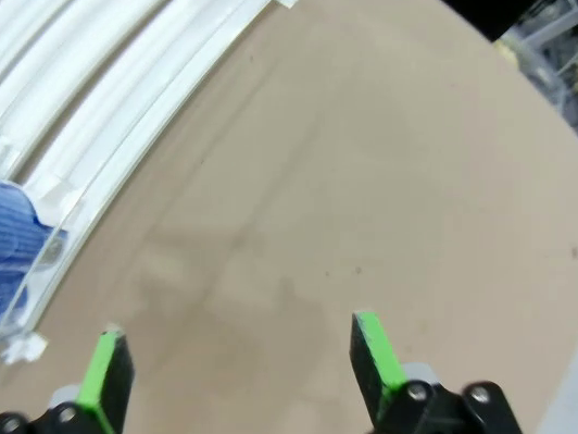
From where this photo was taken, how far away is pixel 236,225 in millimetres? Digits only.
290
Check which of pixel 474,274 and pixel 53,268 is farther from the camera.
pixel 474,274
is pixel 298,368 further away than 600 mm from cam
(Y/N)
N
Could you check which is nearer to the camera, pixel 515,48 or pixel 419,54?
pixel 419,54
